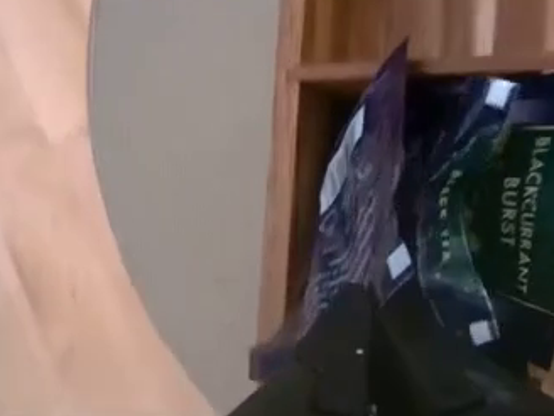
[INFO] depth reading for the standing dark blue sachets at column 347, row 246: 12.7 cm.
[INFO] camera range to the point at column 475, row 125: 12.0 cm.
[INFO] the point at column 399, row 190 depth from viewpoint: 12.5 cm.
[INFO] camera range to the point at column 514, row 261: 11.6 cm.
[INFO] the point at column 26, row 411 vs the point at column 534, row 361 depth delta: 14.0 cm.
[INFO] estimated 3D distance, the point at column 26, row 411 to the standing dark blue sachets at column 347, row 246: 19.8 cm.
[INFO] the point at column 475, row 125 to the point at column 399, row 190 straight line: 2.2 cm.
